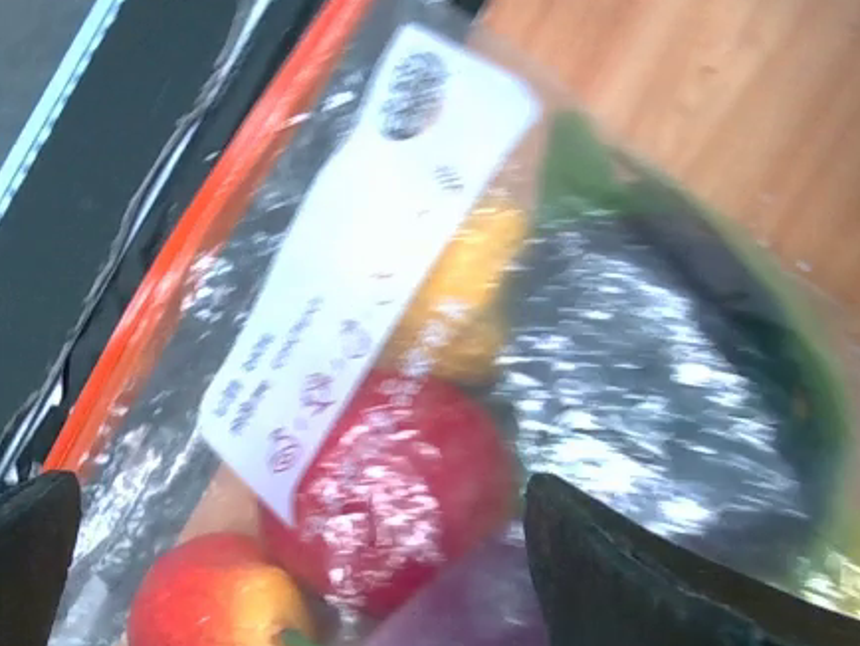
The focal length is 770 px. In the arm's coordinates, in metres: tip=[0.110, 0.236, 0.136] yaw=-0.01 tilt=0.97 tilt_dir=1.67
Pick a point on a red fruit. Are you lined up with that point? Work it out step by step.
Red fruit: pixel (405, 488)
Going straight down, the gripper lands at: (335, 486)
Offset right in the picture ≈ 0.019 m
Offset up in the picture ≈ 0.000 m
Picture right, in the arm's axes = (cos(yaw), sin(yaw)) = (cos(-0.01), sin(-0.01)) = (1.000, -0.010)
Picture up, in the arm's axes = (-sin(yaw), cos(yaw)) = (0.010, 1.000)
Move = offset right × picture right + offset up × picture up = 0.019 × (1.000, -0.010) + 0.000 × (0.010, 1.000) = (0.019, 0.000) m
Target = tip + move = (0.110, 0.236) + (0.019, 0.000) = (0.129, 0.236) m
Length of the move = √(0.019² + 0.000²) = 0.019 m
Lined up (within 0.02 m)? 0.019 < 0.02, so yes
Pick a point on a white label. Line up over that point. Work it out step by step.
White label: pixel (444, 115)
Going straight down, the gripper lands at: (335, 486)
Offset right in the picture ≈ 0.030 m
Offset up in the picture ≈ 0.103 m
Picture right, in the arm's axes = (cos(yaw), sin(yaw)) = (cos(-0.01), sin(-0.01)) = (1.000, -0.010)
Picture up, in the arm's axes = (-sin(yaw), cos(yaw)) = (0.010, 1.000)
Move = offset right × picture right + offset up × picture up = 0.030 × (1.000, -0.010) + 0.103 × (0.010, 1.000) = (0.031, 0.103) m
Target = tip + move = (0.110, 0.236) + (0.031, 0.103) = (0.141, 0.339) m
Length of the move = √(0.031² + 0.103²) = 0.108 m
Lined up already (within 0.02 m)? 0.108 ≥ 0.02, so no
